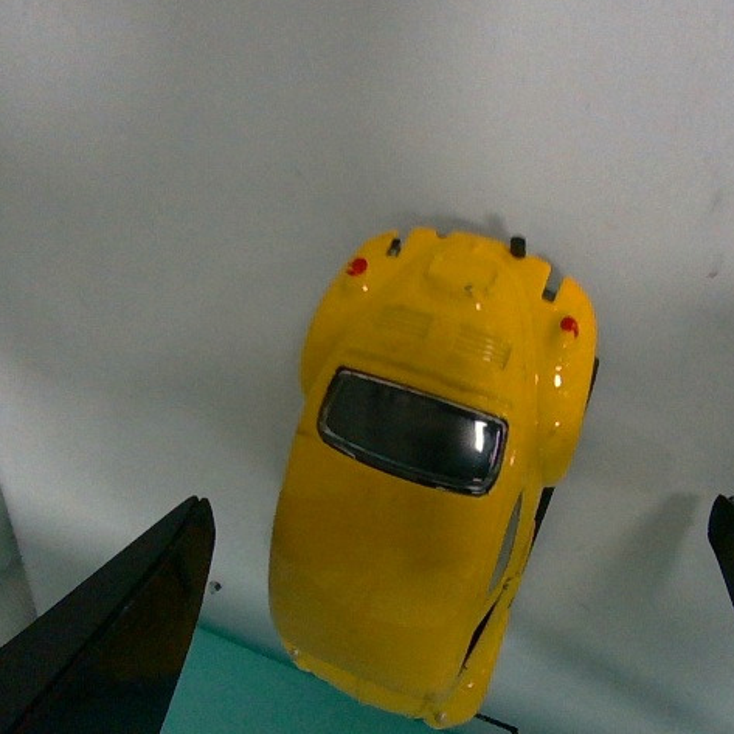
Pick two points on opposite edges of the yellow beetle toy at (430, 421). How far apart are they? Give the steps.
Actual size: about 7.4 cm
Edges: (338, 687), (494, 240)
Apparent size = sqrt((494 - 338)^2 + (687 - 240)^2) = 473 px
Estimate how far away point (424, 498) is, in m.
0.080
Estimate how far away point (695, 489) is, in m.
0.105
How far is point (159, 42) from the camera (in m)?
0.103
